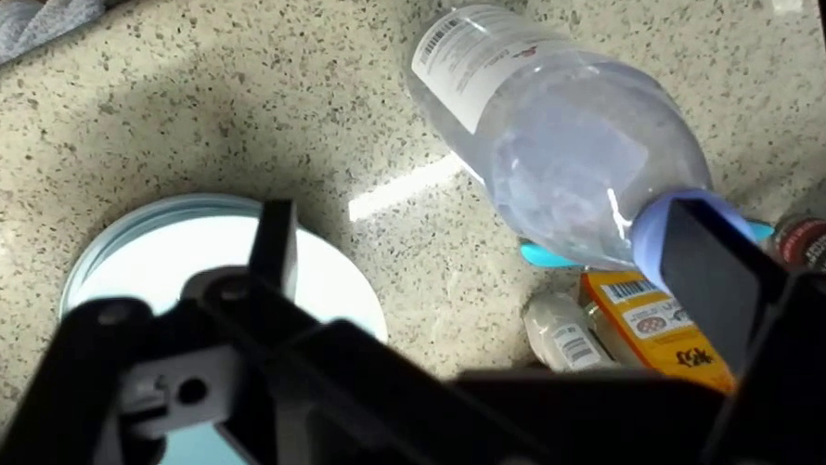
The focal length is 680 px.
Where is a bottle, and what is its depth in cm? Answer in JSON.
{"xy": [565, 130], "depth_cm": 25.0}
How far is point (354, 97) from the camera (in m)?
0.43
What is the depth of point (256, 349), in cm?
10.3
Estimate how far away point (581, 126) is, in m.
0.25
